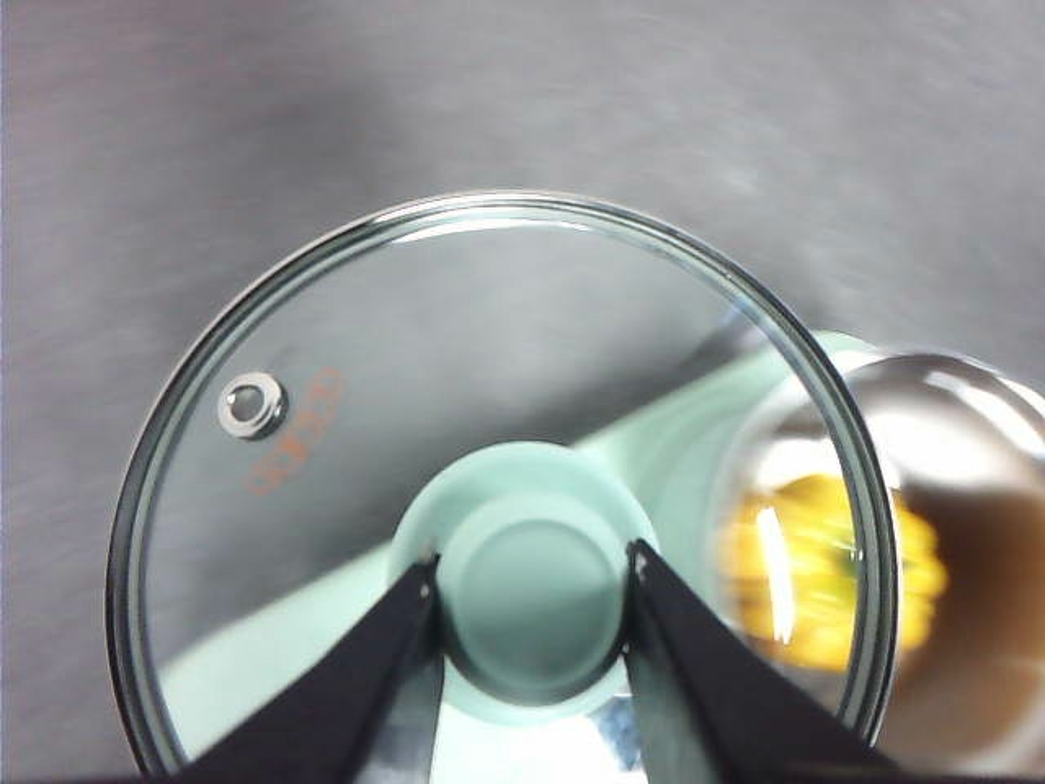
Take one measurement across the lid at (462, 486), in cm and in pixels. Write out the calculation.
Actual size ≈ 15.7 cm
Opposite edges: (123, 486), (882, 486)
Size in the image = 882 - 123 = 759 px
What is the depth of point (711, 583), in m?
0.213
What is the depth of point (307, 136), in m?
0.396
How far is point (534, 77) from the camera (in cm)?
42.5
